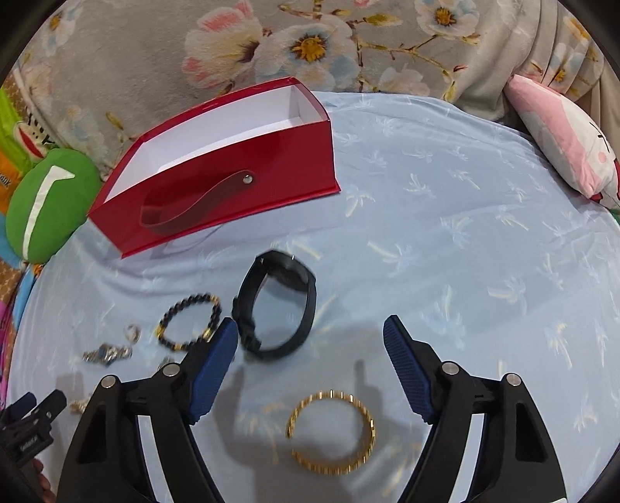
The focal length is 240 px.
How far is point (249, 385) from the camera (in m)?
0.154
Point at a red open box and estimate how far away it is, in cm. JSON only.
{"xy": [217, 181], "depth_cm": 23.3}
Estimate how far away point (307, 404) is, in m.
0.142
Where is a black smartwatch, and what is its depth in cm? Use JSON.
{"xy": [310, 305], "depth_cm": 16.7}
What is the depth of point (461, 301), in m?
0.172
